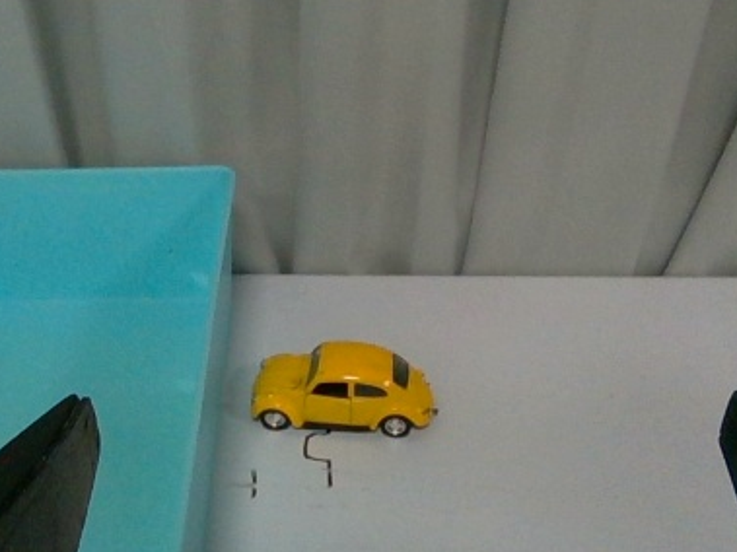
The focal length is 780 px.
Query: Of two statements, 'the large turquoise plastic bin at pixel (57, 175) is left of the centre' and 'the large turquoise plastic bin at pixel (57, 175) is right of the centre', which is false, the first or the second?
1: the second
2: the first
Result: 1
Query: Is the right half of the image free of the part of the large turquoise plastic bin at pixel (57, 175)?
1: yes
2: no
Result: 1
